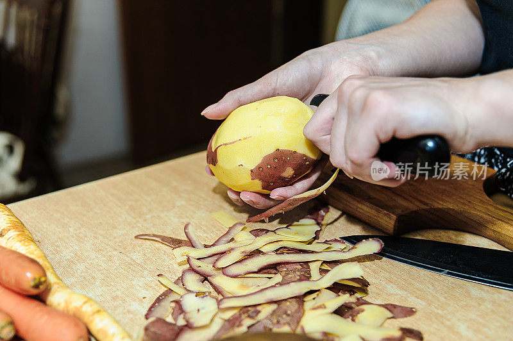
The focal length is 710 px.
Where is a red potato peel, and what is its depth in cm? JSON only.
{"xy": [301, 257], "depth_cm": 50.3}
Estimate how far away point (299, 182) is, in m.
0.576
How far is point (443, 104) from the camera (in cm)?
45.6
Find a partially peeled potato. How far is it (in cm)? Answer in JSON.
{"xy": [263, 146], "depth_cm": 54.1}
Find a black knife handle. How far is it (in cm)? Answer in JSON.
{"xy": [411, 150], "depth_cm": 46.5}
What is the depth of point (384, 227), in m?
0.564
